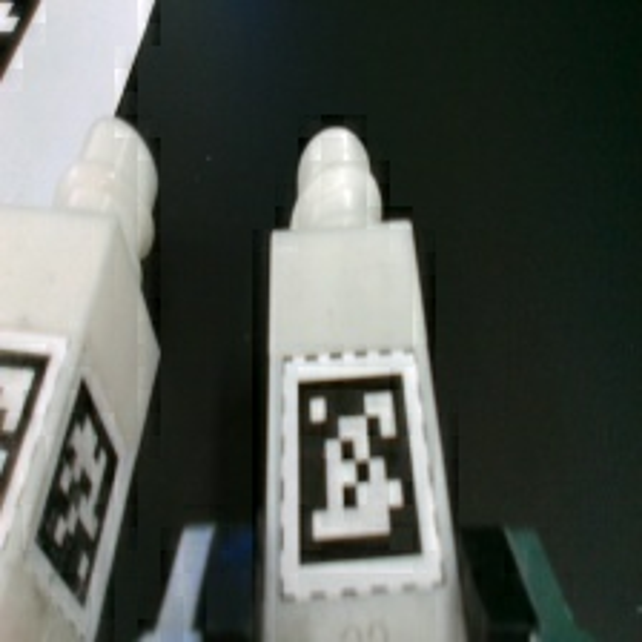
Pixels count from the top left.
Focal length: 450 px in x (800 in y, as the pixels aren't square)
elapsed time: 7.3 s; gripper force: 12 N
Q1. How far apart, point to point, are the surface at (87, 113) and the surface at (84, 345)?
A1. Straight line: 3.7 in.

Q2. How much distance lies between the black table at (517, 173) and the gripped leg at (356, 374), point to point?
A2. Roughly 3.7 in in a straight line.

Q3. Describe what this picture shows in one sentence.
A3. Two white plastic-looking parts with rounded knobs on their ends and black-and-white square-patterned markers on their sides are seen close up over a black surface, one of them between the gripper's fingers.

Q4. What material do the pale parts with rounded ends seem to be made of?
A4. White plastic

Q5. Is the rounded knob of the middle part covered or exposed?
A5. Exposed

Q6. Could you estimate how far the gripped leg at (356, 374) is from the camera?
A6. Somewhere near 3.2 in.

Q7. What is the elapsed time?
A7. 7.3 s

